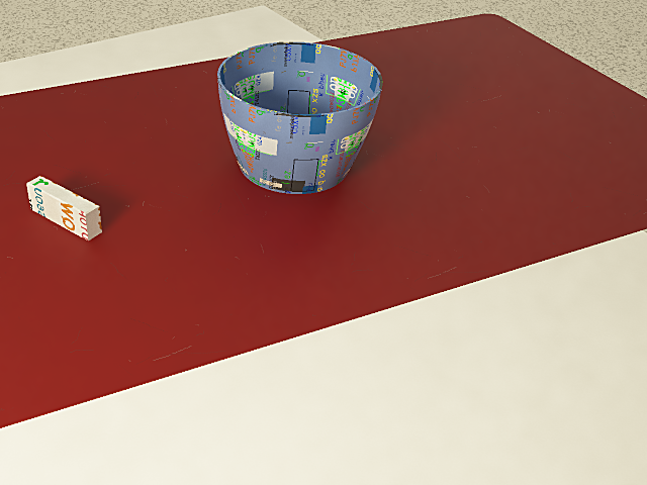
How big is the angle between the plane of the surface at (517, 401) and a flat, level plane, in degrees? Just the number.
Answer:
0
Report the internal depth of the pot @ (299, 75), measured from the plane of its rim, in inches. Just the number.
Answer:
2.4
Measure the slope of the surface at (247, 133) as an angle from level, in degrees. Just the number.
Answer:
79
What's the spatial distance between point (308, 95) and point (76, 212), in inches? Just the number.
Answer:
8.1
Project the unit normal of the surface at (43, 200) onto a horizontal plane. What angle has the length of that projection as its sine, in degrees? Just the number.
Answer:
90
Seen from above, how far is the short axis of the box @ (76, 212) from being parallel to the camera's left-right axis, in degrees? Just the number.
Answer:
60
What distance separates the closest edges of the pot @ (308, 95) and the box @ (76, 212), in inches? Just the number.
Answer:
4.1
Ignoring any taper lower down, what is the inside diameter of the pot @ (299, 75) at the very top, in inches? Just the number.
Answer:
4.2
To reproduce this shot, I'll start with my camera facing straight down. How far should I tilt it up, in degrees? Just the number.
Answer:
53
